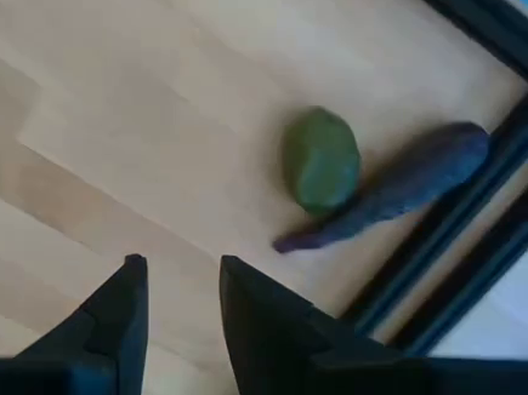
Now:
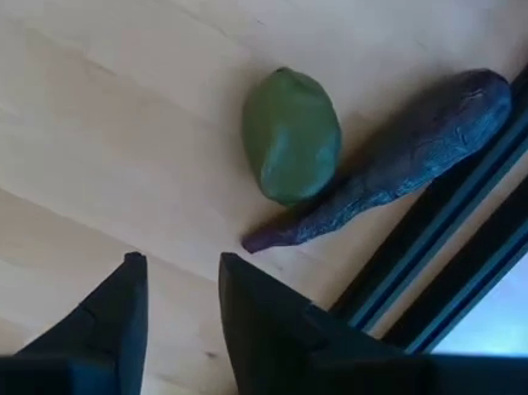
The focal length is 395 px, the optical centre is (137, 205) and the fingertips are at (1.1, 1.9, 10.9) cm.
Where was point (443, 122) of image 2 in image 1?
[438, 159]
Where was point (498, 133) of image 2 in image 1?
[480, 169]
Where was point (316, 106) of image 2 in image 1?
[342, 137]
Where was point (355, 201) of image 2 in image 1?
[367, 215]
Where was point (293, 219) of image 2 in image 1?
[316, 227]
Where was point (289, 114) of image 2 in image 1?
[321, 142]
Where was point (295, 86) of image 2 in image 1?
[327, 121]
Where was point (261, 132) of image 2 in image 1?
[297, 155]
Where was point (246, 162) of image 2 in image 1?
[283, 177]
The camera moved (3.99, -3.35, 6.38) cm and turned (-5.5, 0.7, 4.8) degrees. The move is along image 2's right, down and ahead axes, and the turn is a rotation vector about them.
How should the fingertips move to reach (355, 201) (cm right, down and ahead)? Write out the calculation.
Same point in image 1: (367, 215)
Lens distortion: small
Corrected for the turn = (367, 215) rotated by (5.5, -0.7, -4.8) degrees = (360, 158)
Disparity in y = 158 - 201 = -43 px
Pixels from centre = 158 - 205 = -47 px
Depth = (focal length · move down - pixels from centre · move ahead) / disparity = (395 · (-3.35) - (-47) · 6.38) / (-43) = (-1323.25 - (-299.86)) / (-43) = -1023.39 / (-43) = 23.8 cm
Right of the camera = (x - centre x) · depth / focal length = (355 - 137) · 23.8 / 395 = 13.1 cm
Down from the camera = (y - centre y) · depth / focal length = (201 - 205) · 23.8 / 395 = -0.2 cm
Offset = (right, down, depth) - fingertips = (13.1, -0.2, 23.8) - (1.1, 1.9, 10.9) = (12.0, -2.1, 12.9) cm
Is that point where the fingertips would close? no
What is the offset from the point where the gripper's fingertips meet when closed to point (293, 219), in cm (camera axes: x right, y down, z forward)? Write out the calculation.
Same point in image 1: (316, 227)
Lens distortion: small
Corrected for the turn = (316, 227) rotated by (5.5, -0.7, -4.8) degrees = (310, 174)
Disparity in y = 174 - 219 = -45 px
Pixels from centre = 174 - 205 = -31 px
Depth = (focal length · move down - pixels from centre · move ahead) / disparity = (395 · (-3.35) - (-31) · 6.38) / (-45) = (-1323.25 - (-197.78)) / (-45) = -1125.47 / (-45) = 25.0 cm
Right of the camera = (x - centre x) · depth / focal length = (293 - 137) · 25.0 / 395 = 9.9 cm
Down from the camera = (y - centre y) · depth / focal length = (219 - 205) · 25.0 / 395 = 0.9 cm
Offset = (right, down, depth) - fingertips = (9.9, 0.9, 25.0) - (1.1, 1.9, 10.9) = (8.8, -1.0, 14.1) cm
Is that point where the fingertips would close? no
